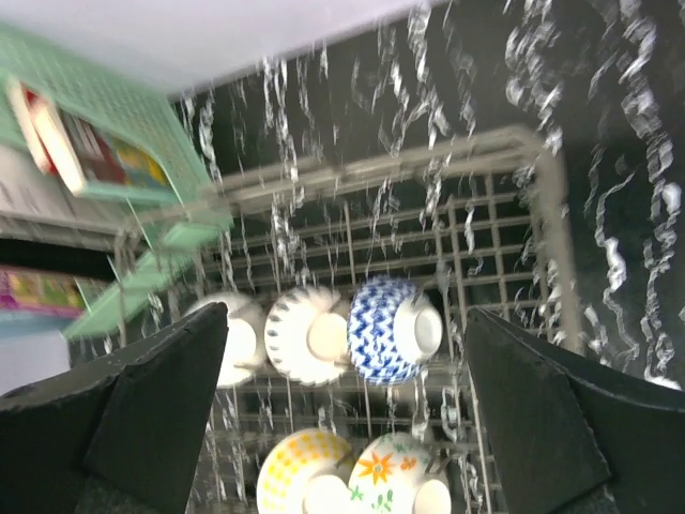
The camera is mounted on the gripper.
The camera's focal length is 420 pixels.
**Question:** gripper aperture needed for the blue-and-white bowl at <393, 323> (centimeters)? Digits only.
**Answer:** 9.7

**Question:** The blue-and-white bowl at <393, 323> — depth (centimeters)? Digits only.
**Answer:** 40.0

